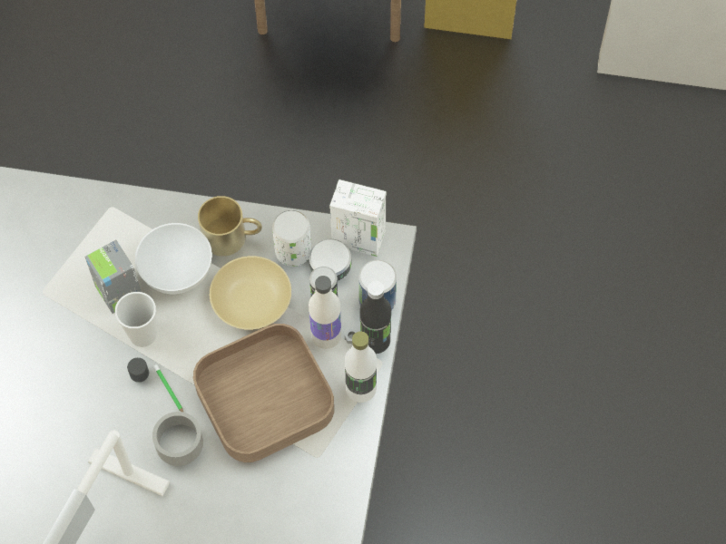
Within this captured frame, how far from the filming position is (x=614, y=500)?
3812 mm

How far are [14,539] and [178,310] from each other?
548 mm

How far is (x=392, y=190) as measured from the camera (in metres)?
4.214

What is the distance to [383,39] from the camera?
14.572 ft

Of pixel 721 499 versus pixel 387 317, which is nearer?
pixel 387 317

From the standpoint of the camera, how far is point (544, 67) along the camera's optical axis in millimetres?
4395

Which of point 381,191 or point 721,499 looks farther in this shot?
point 721,499

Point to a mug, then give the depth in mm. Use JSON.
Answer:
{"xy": [224, 225], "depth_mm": 3194}

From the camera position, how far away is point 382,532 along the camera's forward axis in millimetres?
3778

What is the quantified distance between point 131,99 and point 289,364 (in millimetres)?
1546

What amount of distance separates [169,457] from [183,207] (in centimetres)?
56.5

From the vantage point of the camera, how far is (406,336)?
4.016 metres

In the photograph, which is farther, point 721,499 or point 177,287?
point 721,499

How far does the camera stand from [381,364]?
10.017 ft

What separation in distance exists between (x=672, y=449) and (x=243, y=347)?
1326 mm

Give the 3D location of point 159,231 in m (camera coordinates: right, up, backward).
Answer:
(-0.410, 0.081, -3.133)

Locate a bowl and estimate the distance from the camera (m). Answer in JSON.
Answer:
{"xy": [250, 292], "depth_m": 3.122}

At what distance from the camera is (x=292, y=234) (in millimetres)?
3063

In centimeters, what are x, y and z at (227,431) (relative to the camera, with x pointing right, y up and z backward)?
(-26.0, -30.6, -298.7)
